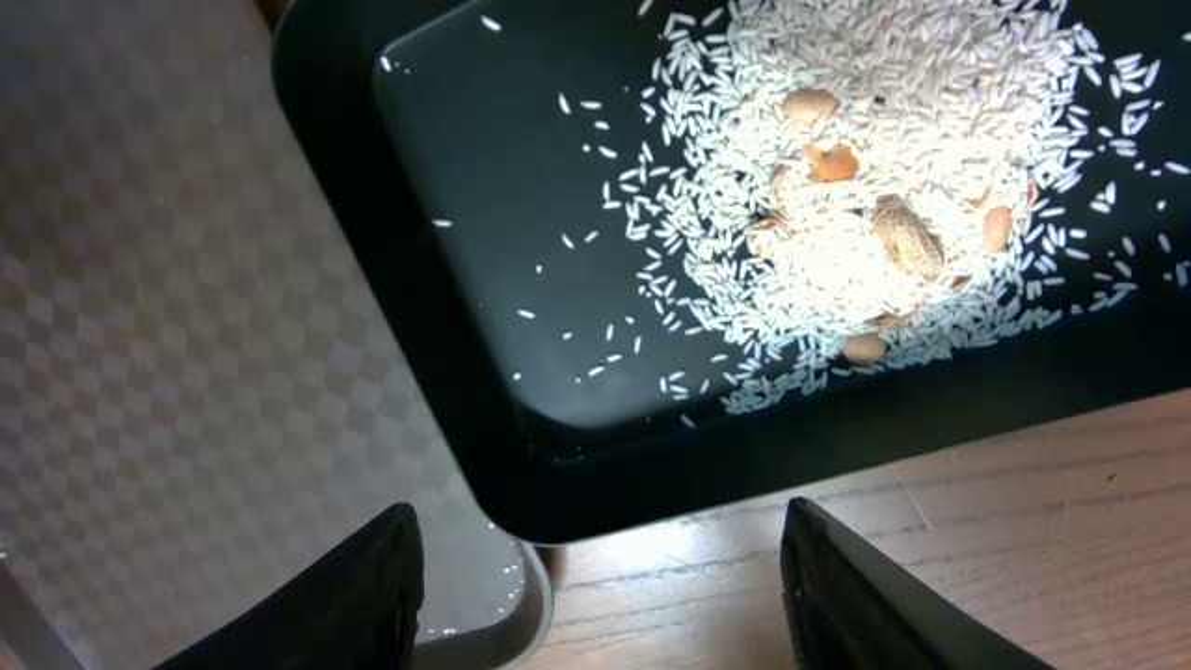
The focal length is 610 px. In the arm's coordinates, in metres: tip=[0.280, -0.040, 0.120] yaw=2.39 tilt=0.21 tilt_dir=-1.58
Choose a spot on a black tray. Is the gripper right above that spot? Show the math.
Black tray: at (453, 142)
Where the gripper would land: (644, 331)
Error right in the image ≈ -0.069 m
Error up in the image ≈ 0.066 m
Image right, in the arm's axes = (cos(yaw), sin(yaw)) = (cos(2.39), sin(2.39)) = (-0.731, 0.683)
Image up, in the arm's axes = (-sin(yaw), cos(yaw)) = (-0.683, -0.731)
Move = error right × image right + error up × image up = -0.069 × (-0.731, 0.683) + 0.066 × (-0.683, -0.731) = (0.005, -0.095) m
Goal = tip + move = (0.280, -0.040) + (0.005, -0.095) = (0.285, -0.135) m
Distance to move = √(0.005² + (-0.095)²) = 0.095 m
Lined up (within 0.02 m)? 0.095 ≥ 0.02, so no
